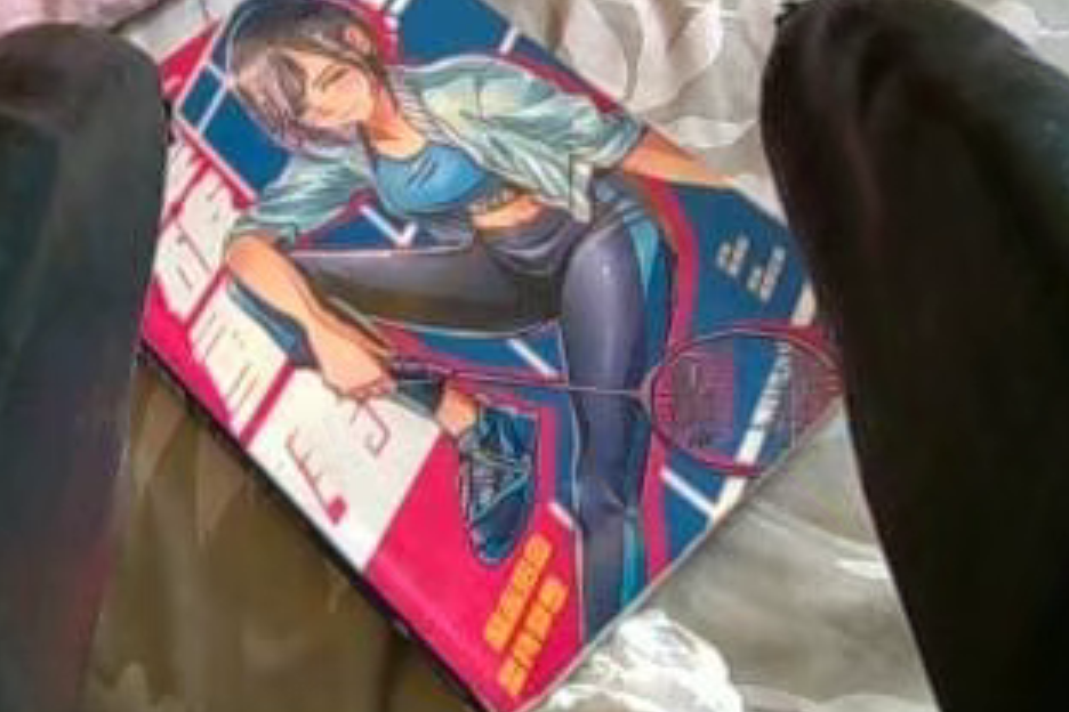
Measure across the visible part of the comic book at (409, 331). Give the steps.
True size ≈ 15.0 cm
Opposite edges: (272, 486), (613, 102)
Size in pixels = √((613 - 272)² + (486 - 102)²) = 514 px
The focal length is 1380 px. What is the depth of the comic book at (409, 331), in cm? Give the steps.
Depth = focal length · true size / size in pixels = 1380 · 15.0 / 514 = 40.3 cm
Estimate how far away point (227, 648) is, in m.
0.36
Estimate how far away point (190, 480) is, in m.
0.37
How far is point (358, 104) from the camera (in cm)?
41.2
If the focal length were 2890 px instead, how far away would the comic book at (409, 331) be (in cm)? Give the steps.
Depth = focal length · true size / size in pixels = 2890 · 15.0 / 514 = 84.3 cm
